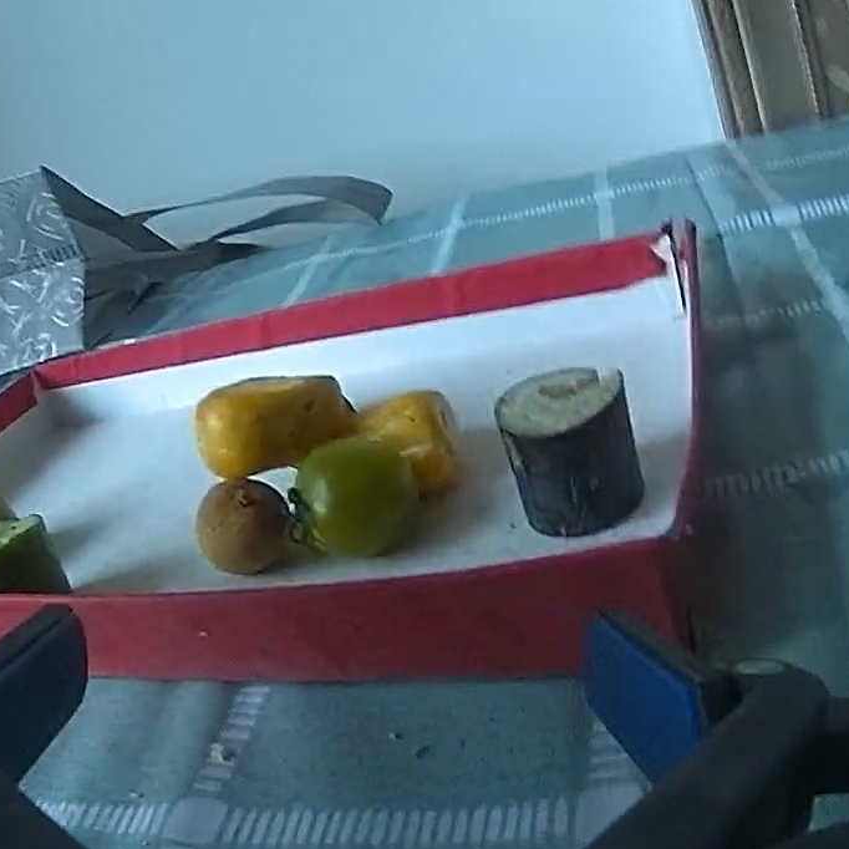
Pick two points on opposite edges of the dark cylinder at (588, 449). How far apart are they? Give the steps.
Physical size ≈ 3.3 cm
Edge pixels: (510, 465), (635, 440)
Size in the image = sqrt((635 - 510)^2 + (465 - 440)^2) = 127 px
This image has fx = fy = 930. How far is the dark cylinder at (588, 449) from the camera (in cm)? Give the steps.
Depth = focal length * physical size / size in the image = 930 * 3.3 / 127 = 24.2 cm
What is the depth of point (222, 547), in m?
0.264
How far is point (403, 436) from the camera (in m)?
0.271
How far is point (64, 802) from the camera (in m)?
0.207
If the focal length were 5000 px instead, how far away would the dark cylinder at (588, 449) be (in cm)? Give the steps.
Depth = focal length * physical size / size in the image = 5000 * 3.3 / 127 = 129.9 cm
